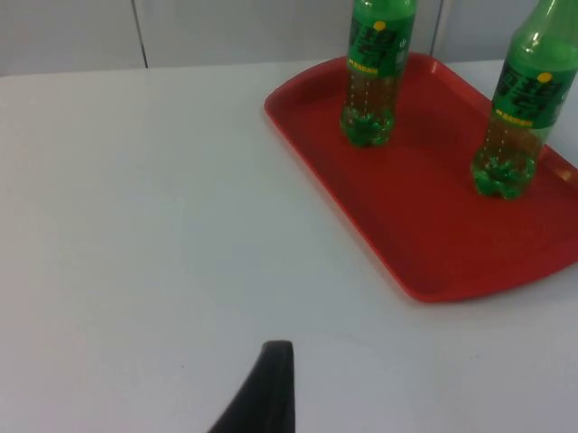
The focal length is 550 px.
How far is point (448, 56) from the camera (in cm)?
79.2
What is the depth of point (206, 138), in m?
0.645
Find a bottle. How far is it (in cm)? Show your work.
Position in the image: (382, 23)
Endpoints: (348, 68), (401, 75)
Span in pixels = √((401 − 348)² + (75 − 68)²) = 53 px
Real span ≈ 5.5 cm
Depth = focal length × real span / span in pixels = 550 × 5.5 / 53 = 57.1 cm
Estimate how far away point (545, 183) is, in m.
0.597
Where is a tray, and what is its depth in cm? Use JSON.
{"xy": [452, 244], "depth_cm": 53.6}
